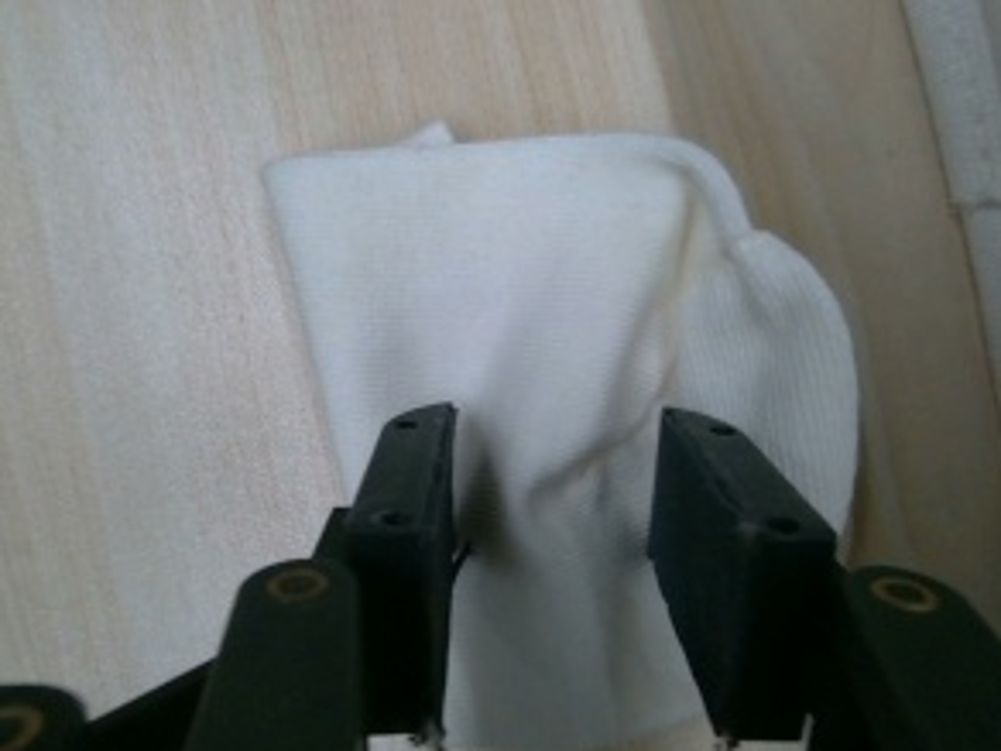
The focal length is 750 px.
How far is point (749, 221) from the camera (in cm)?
11.4
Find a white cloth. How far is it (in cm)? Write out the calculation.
Pixel: (546, 282)
Opposite edges: (527, 140), (676, 722)
Size in pixels = √((676 - 527)² + (722 - 140)²) = 601 px
Physical size ≈ 9.1 cm
Depth = focal length × physical size / size in pixels = 750 × 9.1 / 601 = 11.4 cm
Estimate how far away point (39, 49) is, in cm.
12.1
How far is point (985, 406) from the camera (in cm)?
11.4
